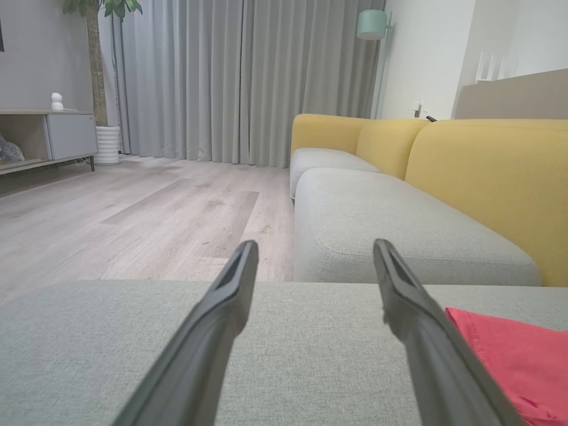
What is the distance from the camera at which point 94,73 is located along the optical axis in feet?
9.11

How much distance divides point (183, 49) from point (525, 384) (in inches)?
153.76

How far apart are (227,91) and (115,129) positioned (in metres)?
1.25

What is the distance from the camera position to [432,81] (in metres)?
1.95

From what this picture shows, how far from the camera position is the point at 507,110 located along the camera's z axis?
48.42 inches

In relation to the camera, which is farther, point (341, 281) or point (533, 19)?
point (533, 19)

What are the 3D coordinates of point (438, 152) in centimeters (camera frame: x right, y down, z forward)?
(69.3, -27.2, 124.1)

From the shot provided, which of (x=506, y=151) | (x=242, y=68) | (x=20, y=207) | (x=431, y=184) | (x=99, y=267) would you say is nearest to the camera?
(x=506, y=151)

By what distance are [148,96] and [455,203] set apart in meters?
3.51

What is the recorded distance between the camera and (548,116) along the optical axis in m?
1.00

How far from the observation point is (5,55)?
2.08 m

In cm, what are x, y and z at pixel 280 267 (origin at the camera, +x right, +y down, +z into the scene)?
(-1.4, 22.5, 120.3)

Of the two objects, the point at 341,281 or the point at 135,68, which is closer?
the point at 341,281

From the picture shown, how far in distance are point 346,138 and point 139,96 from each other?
95.43 inches

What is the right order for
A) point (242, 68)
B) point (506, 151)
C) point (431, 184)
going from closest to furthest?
point (506, 151)
point (431, 184)
point (242, 68)

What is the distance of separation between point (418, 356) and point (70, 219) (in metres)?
1.86

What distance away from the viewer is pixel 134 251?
126.6 cm

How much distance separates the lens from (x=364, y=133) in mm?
2498

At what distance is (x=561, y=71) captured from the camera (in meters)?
0.95

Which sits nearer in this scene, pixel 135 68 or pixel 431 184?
pixel 431 184

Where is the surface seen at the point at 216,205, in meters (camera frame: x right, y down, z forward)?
(-0.439, -0.048, 1.972)

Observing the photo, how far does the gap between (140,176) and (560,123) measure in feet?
9.06

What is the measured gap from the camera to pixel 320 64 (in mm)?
3347
